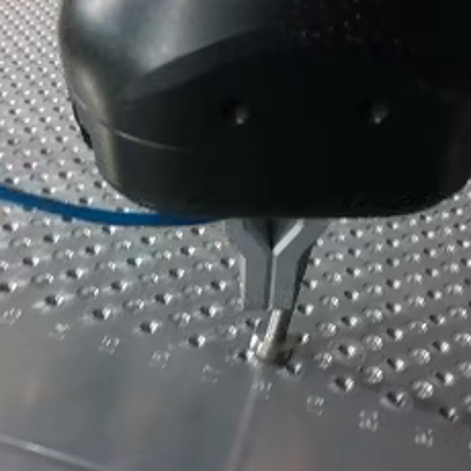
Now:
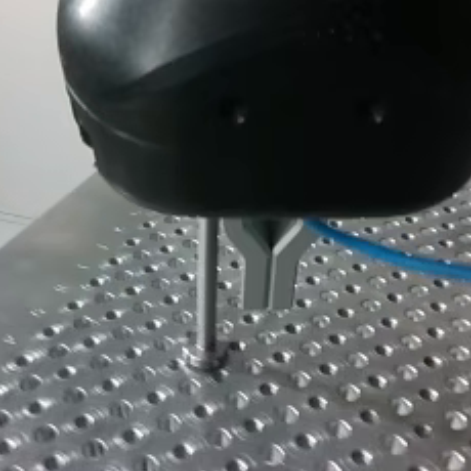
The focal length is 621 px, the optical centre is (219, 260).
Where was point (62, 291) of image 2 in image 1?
out of view
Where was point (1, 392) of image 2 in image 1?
out of view
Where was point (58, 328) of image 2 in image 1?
out of view
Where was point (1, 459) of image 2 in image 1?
out of view
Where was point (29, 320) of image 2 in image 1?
out of view
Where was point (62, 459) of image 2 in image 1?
out of view
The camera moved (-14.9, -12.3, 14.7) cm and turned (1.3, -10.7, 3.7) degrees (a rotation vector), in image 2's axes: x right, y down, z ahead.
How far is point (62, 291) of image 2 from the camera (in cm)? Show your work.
Same point in image 1: out of view, so can't triangulate
Estimated depth ≈ 30.2 cm
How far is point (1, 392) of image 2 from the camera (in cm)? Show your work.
Same point in image 1: out of view, so can't triangulate
Estimated depth ≈ 24.7 cm
